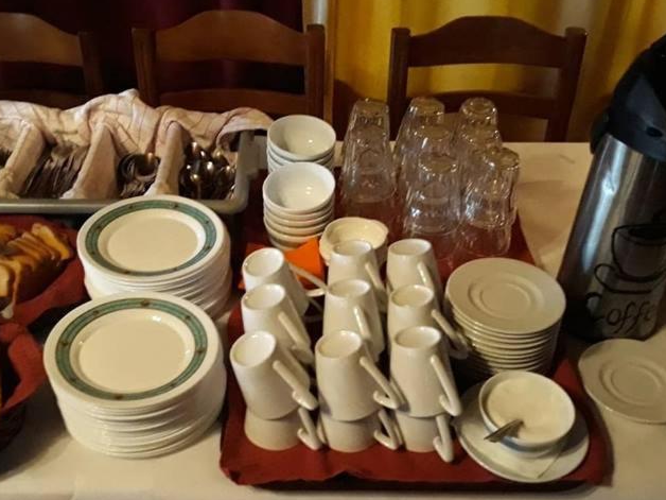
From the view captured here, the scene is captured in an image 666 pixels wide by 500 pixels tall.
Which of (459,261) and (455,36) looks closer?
(459,261)

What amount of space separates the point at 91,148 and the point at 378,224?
45 cm

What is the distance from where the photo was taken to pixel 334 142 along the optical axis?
1077mm

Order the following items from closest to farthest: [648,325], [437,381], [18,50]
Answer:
[437,381], [648,325], [18,50]

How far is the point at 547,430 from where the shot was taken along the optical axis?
0.78 metres

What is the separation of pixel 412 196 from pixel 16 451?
539 mm

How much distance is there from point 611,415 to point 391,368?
26 centimetres

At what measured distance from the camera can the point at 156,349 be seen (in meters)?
0.80

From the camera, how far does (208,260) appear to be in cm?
89

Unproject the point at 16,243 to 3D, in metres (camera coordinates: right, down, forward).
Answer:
(-0.36, -0.01, 0.92)

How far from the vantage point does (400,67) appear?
1.35m

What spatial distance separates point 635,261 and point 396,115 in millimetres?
636

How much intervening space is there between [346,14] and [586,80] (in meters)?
0.51

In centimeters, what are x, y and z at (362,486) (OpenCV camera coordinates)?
(3, 22, 76)

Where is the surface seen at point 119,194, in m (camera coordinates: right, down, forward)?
(-0.30, -0.08, 1.14)

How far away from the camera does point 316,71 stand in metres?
1.32

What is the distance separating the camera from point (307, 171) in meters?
1.02

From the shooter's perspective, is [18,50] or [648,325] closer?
[648,325]

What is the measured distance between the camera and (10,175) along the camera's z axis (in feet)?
3.52

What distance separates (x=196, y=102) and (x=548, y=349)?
81 centimetres

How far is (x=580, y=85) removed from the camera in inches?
65.6

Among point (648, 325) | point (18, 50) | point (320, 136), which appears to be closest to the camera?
point (648, 325)

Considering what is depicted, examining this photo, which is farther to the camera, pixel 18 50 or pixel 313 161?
pixel 18 50
